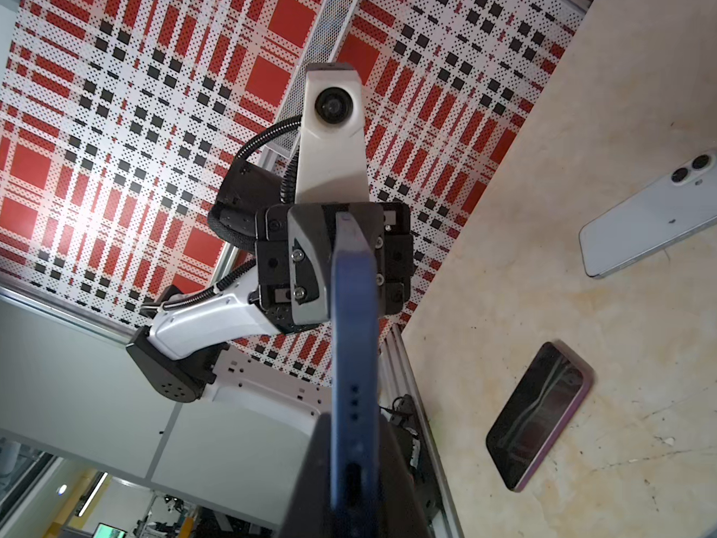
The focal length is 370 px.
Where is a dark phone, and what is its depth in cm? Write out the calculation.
Location: (554, 384)
Opposite edges: (499, 471), (574, 353)
Apparent span = sqrt((574 - 499)^2 + (471 - 353)^2) = 140 px
Physical span: about 15.1 cm
Distance from the camera = focal length * physical span / apparent span = 370 * 15.1 / 140 = 39.9 cm
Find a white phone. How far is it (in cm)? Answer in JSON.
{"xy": [699, 194], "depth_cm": 33.3}
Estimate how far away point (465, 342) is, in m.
0.58
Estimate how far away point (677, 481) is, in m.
0.27
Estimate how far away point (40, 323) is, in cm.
84.9
